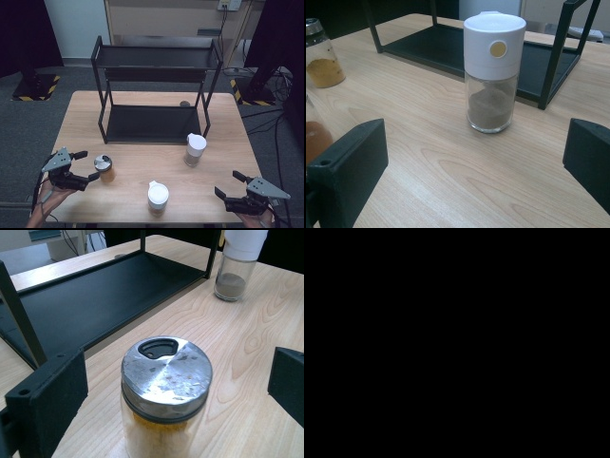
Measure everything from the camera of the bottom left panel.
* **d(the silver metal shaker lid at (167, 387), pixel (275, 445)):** 162 mm
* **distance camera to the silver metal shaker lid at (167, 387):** 120 mm
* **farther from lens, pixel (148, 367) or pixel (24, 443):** pixel (148, 367)
